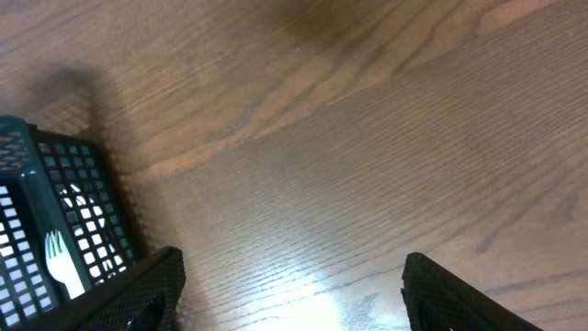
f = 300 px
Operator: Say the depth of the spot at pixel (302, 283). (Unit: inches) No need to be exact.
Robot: Approximately 11 in
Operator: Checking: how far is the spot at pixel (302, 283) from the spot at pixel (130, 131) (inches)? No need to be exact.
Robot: Approximately 9 in
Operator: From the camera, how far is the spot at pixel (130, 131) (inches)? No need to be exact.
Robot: Approximately 12 in
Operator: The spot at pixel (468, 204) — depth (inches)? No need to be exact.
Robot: Approximately 10 in
